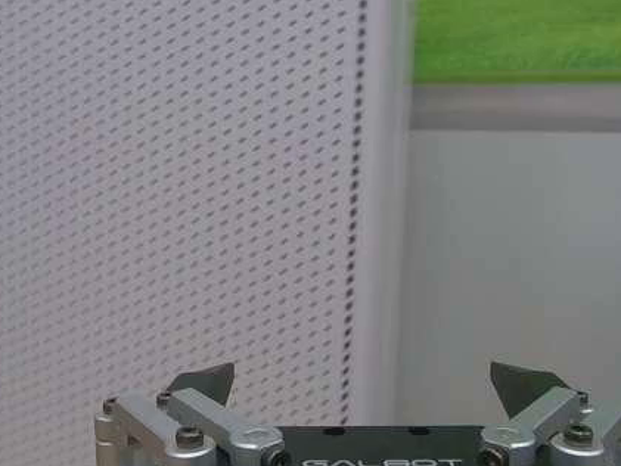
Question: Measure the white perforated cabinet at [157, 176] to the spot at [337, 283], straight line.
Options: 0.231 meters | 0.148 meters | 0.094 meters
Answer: 0.231 meters

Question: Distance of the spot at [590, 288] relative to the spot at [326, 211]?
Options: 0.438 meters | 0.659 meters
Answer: 0.659 meters

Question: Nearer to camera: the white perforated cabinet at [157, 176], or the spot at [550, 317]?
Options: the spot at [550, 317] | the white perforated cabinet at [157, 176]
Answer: the white perforated cabinet at [157, 176]

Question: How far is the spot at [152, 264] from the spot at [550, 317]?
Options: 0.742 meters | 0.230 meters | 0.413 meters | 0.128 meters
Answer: 0.742 meters

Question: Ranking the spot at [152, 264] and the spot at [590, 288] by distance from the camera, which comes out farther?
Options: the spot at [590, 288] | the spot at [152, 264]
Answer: the spot at [590, 288]

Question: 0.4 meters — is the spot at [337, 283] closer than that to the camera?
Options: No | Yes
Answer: No

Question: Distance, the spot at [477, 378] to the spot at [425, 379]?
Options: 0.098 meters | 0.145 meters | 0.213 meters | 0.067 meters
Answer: 0.098 meters

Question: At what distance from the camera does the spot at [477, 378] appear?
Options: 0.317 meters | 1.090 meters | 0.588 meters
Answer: 1.090 meters

